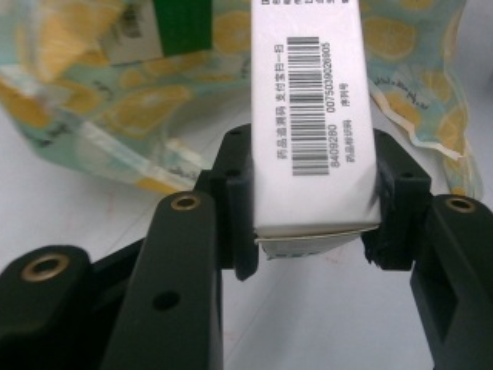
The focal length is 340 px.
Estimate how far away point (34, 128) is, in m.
0.154
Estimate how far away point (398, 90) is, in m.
0.278
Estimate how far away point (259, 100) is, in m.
0.102
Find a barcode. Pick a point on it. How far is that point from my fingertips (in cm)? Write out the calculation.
Where the fingertips would meet: pixel (296, 170), depth ≈ 10.8 cm
Barcode: pixel (302, 47), depth ≈ 10.6 cm
Ahead = object depth − fingertip depth = 10.6 − 10.8 = -0.2 cm
Right of the fingertips ≈ 0.2 cm
Down from the fingertips ≈ -3.9 cm
Straight-line distance = √(ahead² + right² + down²) = √((-0.2)² + 0.2² + (-3.9)²) = 3.9 cm
